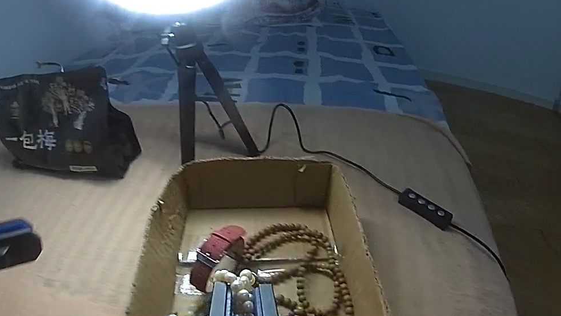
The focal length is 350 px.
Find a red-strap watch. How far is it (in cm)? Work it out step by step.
Pixel: (225, 239)
Endpoints: (190, 281), (243, 228)
Span in pixels = √((243 - 190)² + (281 - 228)²) = 75 px
Real span ≈ 6.4 cm
Depth = focal length · real span / span in pixels = 350 · 6.4 / 75 = 29.9 cm
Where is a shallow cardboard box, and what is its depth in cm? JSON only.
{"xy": [254, 193], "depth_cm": 38.0}
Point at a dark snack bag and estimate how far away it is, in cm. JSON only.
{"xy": [57, 121], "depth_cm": 43.7}
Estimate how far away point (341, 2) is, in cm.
133.9
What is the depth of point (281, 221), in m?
0.37
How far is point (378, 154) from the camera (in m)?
0.46
